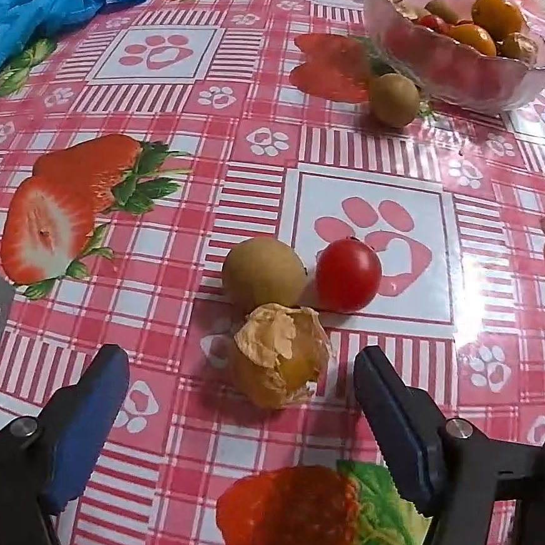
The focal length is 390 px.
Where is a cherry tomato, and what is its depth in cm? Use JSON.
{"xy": [348, 273], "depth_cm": 12.0}
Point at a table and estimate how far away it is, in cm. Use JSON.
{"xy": [361, 147], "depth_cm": 16.9}
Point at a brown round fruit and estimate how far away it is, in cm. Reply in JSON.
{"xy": [264, 272], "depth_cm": 11.8}
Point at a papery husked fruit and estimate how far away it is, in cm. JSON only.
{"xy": [281, 361], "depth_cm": 10.1}
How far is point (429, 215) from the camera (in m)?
0.150
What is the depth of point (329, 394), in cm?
11.8
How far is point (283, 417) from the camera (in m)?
0.115
